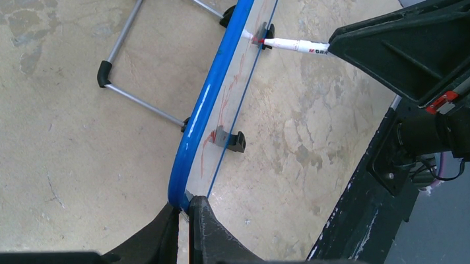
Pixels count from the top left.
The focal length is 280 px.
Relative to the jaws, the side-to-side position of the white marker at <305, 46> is 9.3 centimetres right.
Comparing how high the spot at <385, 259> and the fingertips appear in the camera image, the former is lower.
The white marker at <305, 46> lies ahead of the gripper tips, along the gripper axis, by 14.2 centimetres.
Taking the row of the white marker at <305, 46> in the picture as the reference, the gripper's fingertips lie below it.
